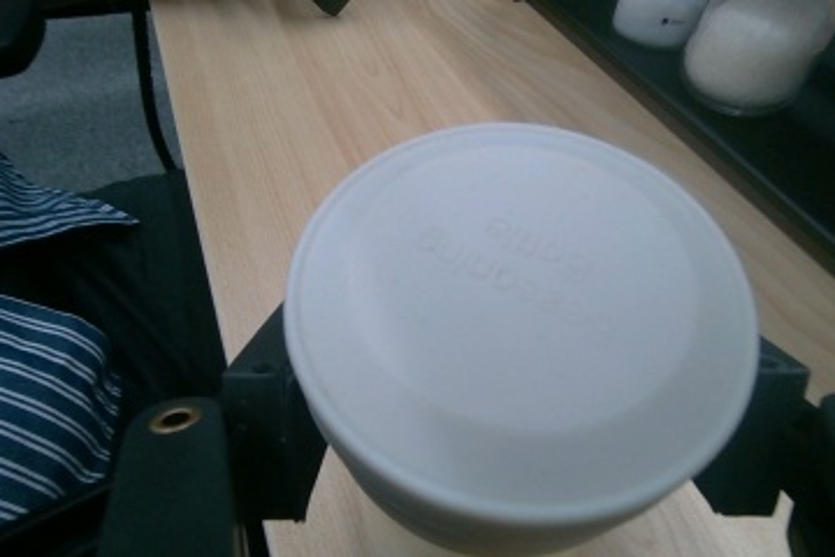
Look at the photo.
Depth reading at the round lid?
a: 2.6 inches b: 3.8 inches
a
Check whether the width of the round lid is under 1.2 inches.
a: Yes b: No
b
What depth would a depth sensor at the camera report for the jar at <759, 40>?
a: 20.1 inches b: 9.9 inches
b
